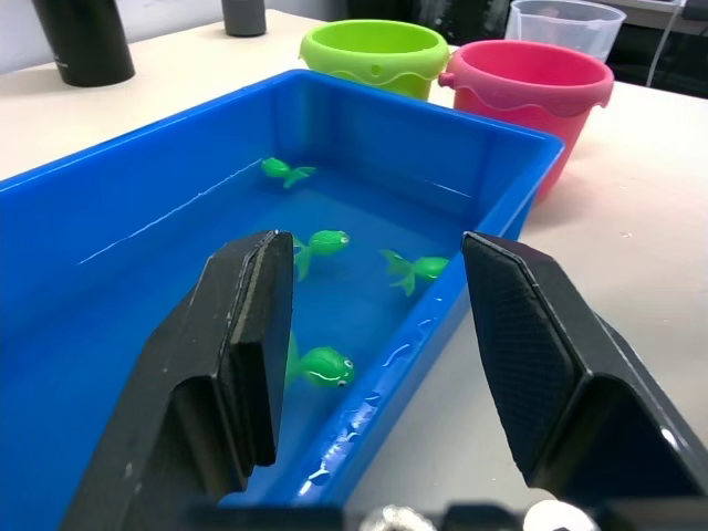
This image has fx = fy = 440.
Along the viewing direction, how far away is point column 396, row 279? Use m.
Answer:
Roughly 0.231 m from the viewpoint.
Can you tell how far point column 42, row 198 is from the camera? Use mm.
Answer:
201 mm or so.
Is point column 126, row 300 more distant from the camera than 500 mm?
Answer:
no
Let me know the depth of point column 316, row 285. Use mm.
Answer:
That's 226 mm.
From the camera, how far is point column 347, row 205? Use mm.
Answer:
Estimated at 292 mm.
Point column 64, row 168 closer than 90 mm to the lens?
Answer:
no
